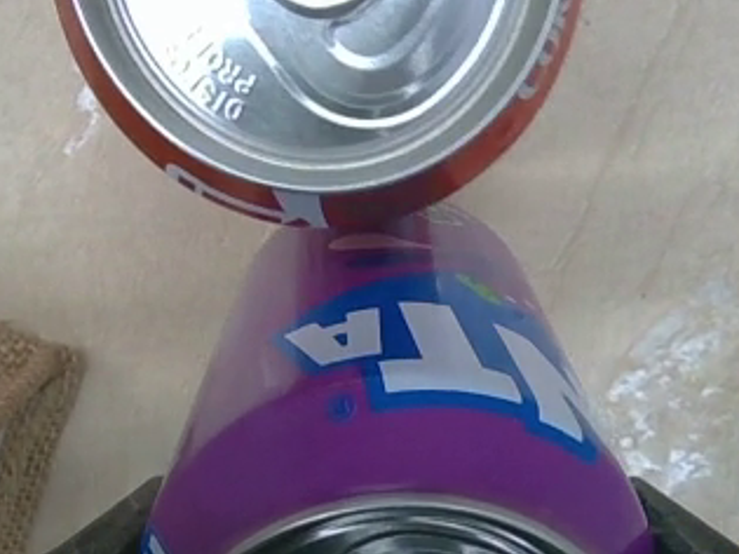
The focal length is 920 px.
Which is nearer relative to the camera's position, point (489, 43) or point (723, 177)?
point (489, 43)

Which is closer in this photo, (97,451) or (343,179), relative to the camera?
(343,179)

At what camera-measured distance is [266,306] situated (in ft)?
0.466

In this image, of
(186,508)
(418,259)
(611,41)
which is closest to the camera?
(186,508)

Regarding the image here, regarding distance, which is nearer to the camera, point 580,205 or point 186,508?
point 186,508

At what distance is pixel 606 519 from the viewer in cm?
10.0

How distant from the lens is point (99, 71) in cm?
10.6

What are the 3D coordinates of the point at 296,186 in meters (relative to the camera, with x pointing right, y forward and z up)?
(-0.008, 0.107, 0.010)

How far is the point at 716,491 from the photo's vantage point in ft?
0.775

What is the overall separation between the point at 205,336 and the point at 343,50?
13.4 cm

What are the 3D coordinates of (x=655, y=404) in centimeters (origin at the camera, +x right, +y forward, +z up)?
(7.4, 23.2, -3.3)

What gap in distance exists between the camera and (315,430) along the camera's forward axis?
101 mm

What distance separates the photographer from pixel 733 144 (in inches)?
8.75

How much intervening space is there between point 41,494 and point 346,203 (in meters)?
0.159

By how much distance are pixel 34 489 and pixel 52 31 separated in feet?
0.357

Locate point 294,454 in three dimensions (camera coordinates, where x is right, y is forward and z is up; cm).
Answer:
(-0.8, 10.0, -1.9)

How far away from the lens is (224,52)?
0.343 ft

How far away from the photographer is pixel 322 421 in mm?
102

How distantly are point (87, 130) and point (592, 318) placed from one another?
0.418ft

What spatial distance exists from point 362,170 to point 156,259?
0.127m

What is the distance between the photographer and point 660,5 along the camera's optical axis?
0.217 m

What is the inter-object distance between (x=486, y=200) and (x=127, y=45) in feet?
0.426

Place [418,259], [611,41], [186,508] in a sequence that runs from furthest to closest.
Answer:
[611,41], [418,259], [186,508]
